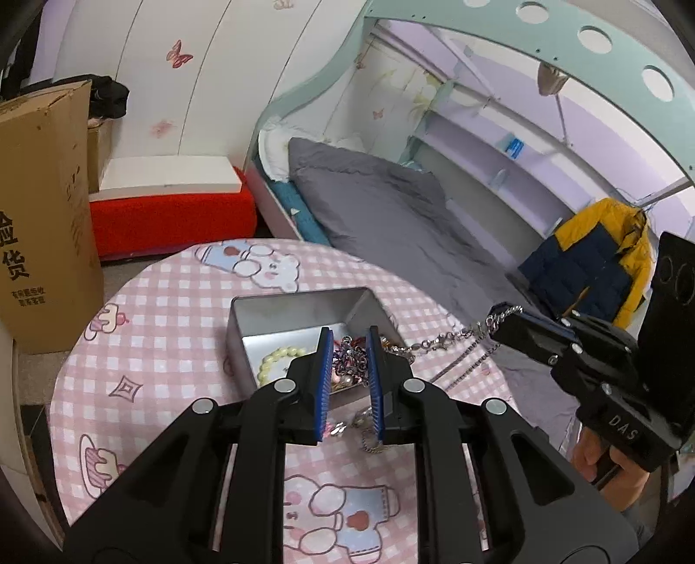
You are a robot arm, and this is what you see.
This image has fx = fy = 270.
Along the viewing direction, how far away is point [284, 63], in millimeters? 970
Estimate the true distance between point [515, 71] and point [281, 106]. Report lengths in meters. 1.507
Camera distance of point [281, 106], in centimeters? 113.1
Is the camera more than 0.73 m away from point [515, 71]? Yes.
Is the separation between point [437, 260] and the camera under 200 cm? Yes.
